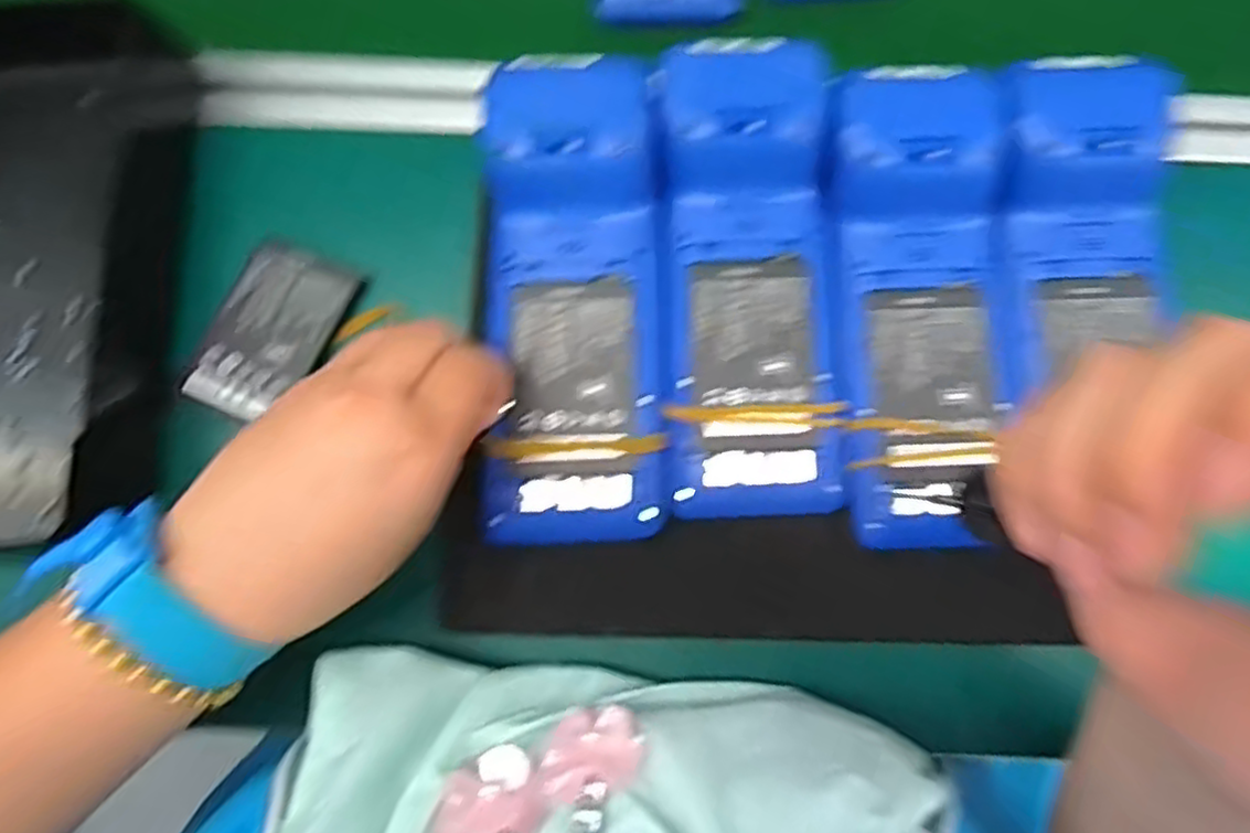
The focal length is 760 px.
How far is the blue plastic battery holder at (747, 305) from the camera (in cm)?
34.7
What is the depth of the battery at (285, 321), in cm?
37.5
